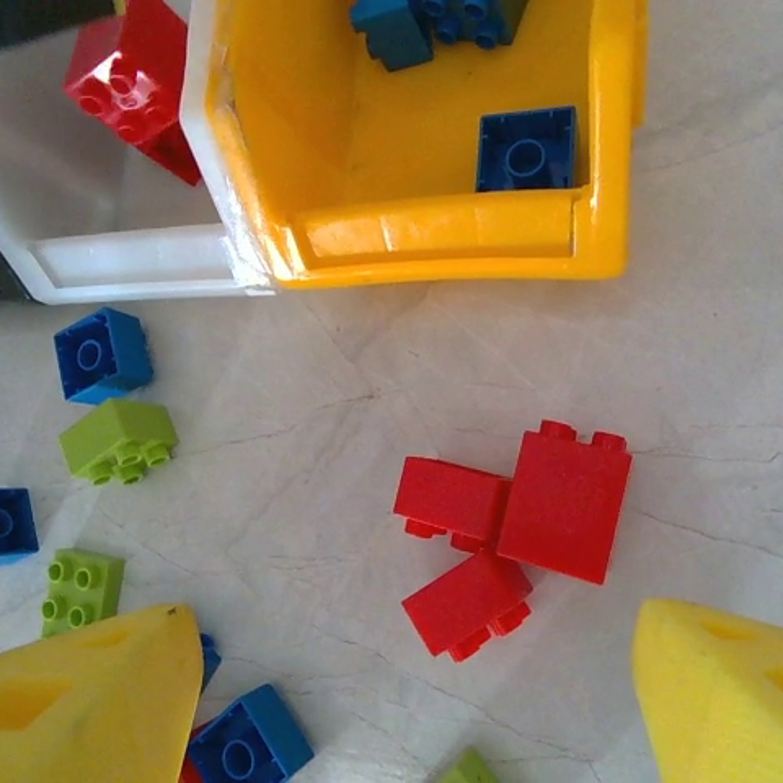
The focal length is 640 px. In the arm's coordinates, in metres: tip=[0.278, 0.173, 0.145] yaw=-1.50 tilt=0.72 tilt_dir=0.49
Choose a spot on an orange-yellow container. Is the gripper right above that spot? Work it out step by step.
Orange-yellow container: pixel (429, 245)
Where the gripper would land: (530, 575)
Gap right in the image: about -0.026 m
Gap up in the image: about 0.103 m
Image right, in the arm's axes = (cos(yaw), sin(yaw)) = (cos(-1.50), sin(-1.50)) = (0.071, -0.997)
Image up, in the arm's axes = (-sin(yaw), cos(yaw)) = (0.997, 0.071)
Move = gap right * image right + gap up * image up = -0.026 * (0.071, -0.997) + 0.103 * (0.997, 0.071) = (0.101, 0.033) m
Target = tip + move = (0.278, 0.173) + (0.101, 0.033) = (0.379, 0.206) m
Length of the move = sqrt(0.101^2 + 0.033^2) = 0.106 m
Lined up (within 0.02 m)? 0.106 >= 0.02, so no
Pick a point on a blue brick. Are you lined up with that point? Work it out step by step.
Blue brick: pixel (97, 354)
Where the gripper would land: (530, 575)
Gap right in the image: about -0.185 m
Gap up in the image: about 0.087 m
Image right, in the arm's axes = (cos(yaw), sin(yaw)) = (cos(-1.50), sin(-1.50)) = (0.071, -0.997)
Image up, in the arm's axes = (-sin(yaw), cos(yaw)) = (0.997, 0.071)
Move = gap right * image right + gap up * image up = -0.185 * (0.071, -0.997) + 0.087 * (0.997, 0.071) = (0.074, 0.191) m
Target = tip + move = (0.278, 0.173) + (0.074, 0.191) = (0.352, 0.364) m
Length of the move = sqrt(0.074^2 + 0.191^2) = 0.205 m
Lined up (within 0.02 m)? 0.205 >= 0.02, so no
